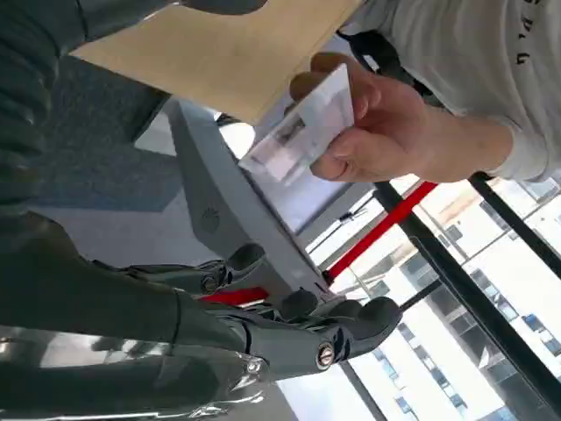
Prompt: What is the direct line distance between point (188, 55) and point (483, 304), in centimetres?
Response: 297.8 centimetres.

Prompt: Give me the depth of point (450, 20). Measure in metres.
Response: 0.734 metres.

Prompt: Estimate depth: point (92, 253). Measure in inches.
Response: 80.0 inches.

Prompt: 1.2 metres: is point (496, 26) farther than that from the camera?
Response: Nope.

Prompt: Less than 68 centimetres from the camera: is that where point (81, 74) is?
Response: Nope.

